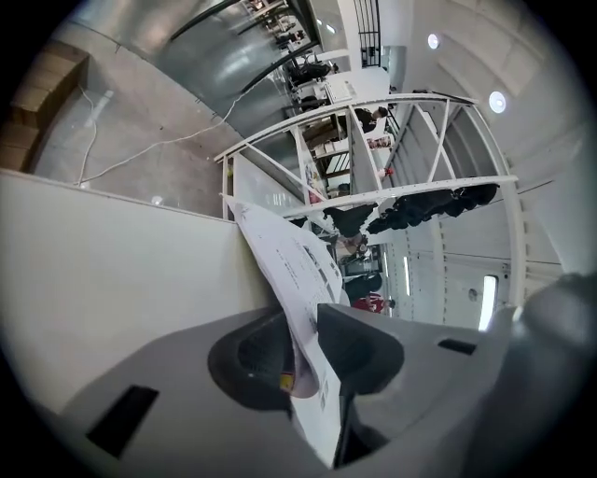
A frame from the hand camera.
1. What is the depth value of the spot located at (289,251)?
About 13.2 cm.
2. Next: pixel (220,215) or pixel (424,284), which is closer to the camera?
Pixel (220,215).
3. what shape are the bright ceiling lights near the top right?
they look round.
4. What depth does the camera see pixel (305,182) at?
About 68.4 cm.
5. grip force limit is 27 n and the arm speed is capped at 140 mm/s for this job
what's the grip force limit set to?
27 n
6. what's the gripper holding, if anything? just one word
paper
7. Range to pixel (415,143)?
About 70.0 cm.
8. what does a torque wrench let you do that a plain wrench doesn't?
it lets you tighten a bolt to a specific torque.
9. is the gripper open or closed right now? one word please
closed
